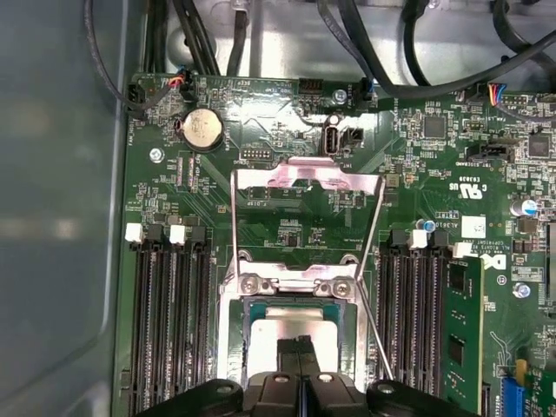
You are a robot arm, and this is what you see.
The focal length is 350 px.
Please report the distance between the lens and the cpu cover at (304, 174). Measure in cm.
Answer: approximately 13.7 cm
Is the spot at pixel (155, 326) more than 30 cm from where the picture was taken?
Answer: nope
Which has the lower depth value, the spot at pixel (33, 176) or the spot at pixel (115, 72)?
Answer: the spot at pixel (33, 176)
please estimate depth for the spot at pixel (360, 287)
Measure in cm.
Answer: approximately 17.7 cm
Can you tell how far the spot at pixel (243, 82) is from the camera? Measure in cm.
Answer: approximately 18.2 cm
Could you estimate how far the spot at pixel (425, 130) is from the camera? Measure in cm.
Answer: approximately 18.4 cm
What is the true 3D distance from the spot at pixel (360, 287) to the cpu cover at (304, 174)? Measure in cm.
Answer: approximately 7.4 cm
